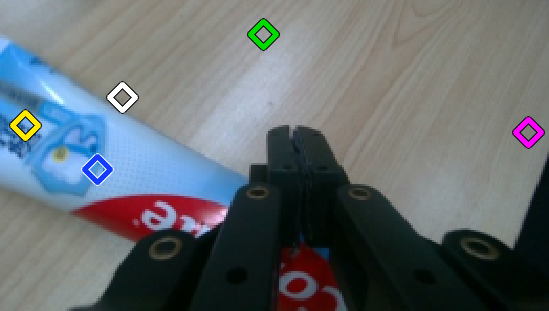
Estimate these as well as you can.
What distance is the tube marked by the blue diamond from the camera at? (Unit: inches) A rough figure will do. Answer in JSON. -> {"estimate_in": 4}
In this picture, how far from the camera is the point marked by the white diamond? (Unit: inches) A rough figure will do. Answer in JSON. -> {"estimate_in": 5}
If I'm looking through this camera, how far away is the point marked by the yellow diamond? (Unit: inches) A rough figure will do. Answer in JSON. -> {"estimate_in": 4}
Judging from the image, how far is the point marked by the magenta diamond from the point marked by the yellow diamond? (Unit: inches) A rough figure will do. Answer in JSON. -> {"estimate_in": 9}
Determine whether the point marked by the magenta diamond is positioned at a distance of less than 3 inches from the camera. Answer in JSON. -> {"estimate": false}
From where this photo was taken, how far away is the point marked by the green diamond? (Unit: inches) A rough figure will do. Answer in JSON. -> {"estimate_in": 6}
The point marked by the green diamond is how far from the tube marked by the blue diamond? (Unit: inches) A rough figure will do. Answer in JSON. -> {"estimate_in": 4}
